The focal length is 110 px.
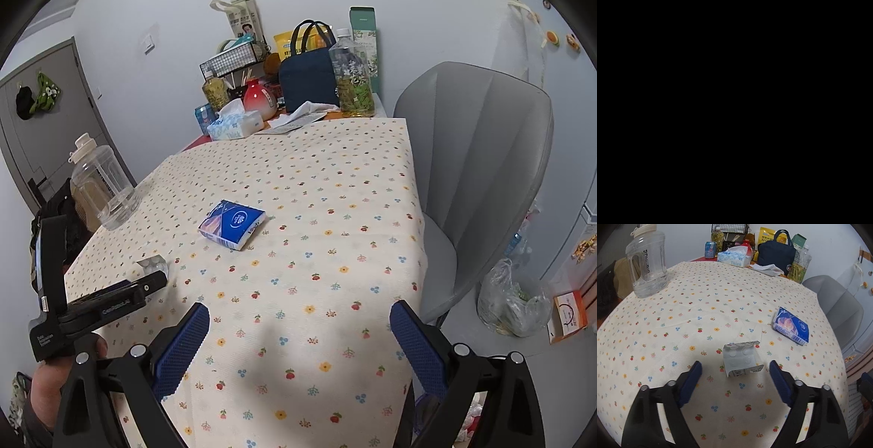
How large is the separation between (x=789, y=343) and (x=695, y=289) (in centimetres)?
23.6

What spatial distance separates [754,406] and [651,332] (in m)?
0.19

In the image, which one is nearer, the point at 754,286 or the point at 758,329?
the point at 758,329

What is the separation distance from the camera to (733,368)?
12.3cm

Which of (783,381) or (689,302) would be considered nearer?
(783,381)

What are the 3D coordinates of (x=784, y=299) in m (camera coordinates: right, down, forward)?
(0.140, -0.099, 0.267)

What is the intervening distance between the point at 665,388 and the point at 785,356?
0.519 feet

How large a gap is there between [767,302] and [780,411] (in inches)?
8.70

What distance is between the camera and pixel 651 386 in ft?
0.29

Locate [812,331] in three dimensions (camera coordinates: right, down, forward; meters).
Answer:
(0.183, -0.007, 0.201)

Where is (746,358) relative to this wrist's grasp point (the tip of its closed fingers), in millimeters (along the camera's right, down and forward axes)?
(15, -3, 4)

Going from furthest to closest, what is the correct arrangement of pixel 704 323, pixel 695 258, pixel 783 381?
pixel 695 258, pixel 704 323, pixel 783 381

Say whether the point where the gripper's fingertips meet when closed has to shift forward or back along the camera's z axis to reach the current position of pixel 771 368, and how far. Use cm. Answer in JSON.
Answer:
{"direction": "back", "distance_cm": 1.9}

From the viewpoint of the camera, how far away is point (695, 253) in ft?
2.44

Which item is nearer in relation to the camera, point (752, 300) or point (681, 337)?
point (681, 337)

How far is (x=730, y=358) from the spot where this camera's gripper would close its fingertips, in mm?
7

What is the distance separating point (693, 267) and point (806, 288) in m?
0.52

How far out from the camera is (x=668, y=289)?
223 millimetres

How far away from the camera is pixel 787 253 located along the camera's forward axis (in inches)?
15.36

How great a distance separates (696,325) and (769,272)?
18.05 inches

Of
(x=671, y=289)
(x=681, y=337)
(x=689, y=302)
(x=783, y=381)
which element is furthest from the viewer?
(x=671, y=289)

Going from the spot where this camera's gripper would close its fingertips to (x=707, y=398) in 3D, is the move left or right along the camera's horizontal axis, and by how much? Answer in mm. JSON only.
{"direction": "left", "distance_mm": 30}

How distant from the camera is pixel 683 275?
29.2cm

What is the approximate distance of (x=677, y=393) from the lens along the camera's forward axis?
0.202ft

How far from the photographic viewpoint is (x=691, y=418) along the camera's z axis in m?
0.08

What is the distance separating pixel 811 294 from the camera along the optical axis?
1.258 ft

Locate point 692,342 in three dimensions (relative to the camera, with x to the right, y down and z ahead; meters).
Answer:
(-0.059, 0.011, 0.141)
